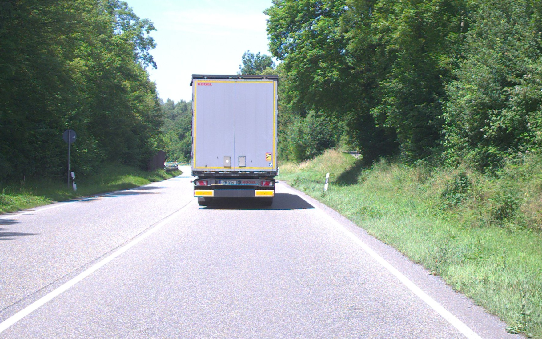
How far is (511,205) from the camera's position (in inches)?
960

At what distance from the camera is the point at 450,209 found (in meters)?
29.6

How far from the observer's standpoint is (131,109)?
3043 inches

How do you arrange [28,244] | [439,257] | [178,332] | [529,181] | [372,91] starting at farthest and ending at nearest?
1. [372,91]
2. [529,181]
3. [28,244]
4. [439,257]
5. [178,332]

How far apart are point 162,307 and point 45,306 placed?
1.19 meters

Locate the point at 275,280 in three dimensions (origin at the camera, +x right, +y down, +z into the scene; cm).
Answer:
(6, 140, 1336)

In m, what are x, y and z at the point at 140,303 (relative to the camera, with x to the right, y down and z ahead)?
(-1.38, 1.41, 11.17)

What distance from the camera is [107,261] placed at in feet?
51.3

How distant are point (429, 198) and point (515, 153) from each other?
19.0 feet

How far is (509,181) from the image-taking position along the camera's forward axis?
26.3 meters

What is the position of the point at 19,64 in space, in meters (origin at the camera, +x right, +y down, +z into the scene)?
(-10.10, -4.21, 42.37)

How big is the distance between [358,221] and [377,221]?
2267 mm

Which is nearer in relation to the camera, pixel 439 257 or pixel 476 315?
pixel 476 315

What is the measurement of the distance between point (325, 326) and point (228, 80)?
69.3 ft

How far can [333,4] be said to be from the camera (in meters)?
55.2

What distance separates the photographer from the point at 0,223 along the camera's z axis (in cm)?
2435

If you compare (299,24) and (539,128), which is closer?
(539,128)

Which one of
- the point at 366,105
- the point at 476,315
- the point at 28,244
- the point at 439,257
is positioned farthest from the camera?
the point at 366,105

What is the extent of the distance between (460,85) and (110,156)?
4031cm

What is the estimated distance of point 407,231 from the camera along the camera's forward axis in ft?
68.2

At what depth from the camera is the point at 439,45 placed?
127 ft

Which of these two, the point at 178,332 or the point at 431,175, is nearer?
the point at 178,332

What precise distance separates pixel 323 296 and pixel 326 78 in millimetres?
44060
